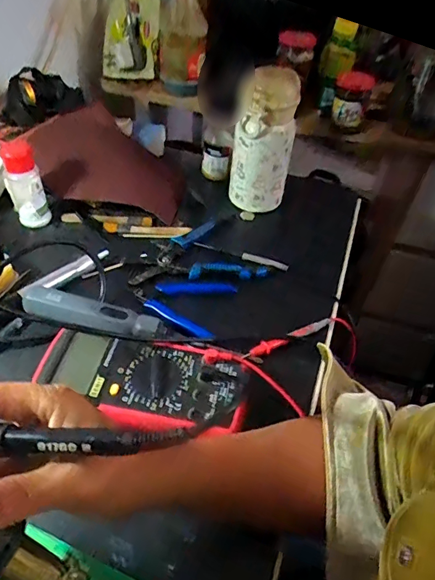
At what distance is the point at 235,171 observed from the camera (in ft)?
2.013

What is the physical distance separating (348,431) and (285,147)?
15.05 inches

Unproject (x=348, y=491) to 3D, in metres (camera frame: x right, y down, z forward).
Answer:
(0.092, 0.142, 0.310)

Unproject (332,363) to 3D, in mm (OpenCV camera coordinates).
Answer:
(95, 60, 362)

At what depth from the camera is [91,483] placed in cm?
22.7

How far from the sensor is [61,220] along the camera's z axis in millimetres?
590

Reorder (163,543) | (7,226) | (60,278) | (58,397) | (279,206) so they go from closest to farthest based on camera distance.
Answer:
1. (58,397)
2. (163,543)
3. (60,278)
4. (7,226)
5. (279,206)

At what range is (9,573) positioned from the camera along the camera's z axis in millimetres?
216

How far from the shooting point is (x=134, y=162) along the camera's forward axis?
68.1cm

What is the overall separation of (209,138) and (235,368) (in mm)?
387

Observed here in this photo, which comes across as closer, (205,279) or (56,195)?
(205,279)

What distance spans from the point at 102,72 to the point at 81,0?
5.23 inches

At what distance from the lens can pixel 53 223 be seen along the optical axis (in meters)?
0.588

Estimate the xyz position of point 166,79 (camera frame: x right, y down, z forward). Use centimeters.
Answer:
(-10.8, -44.5, 93.0)

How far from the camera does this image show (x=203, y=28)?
0.846m

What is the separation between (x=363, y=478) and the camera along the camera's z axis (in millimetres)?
312

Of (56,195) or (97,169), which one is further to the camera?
(97,169)

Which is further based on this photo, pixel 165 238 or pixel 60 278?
pixel 165 238

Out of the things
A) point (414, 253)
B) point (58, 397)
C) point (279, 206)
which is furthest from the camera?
point (414, 253)

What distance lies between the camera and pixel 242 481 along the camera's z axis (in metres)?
0.311

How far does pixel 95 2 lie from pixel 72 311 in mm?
741

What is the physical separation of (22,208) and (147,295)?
0.214 metres

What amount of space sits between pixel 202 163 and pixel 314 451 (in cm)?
49.3
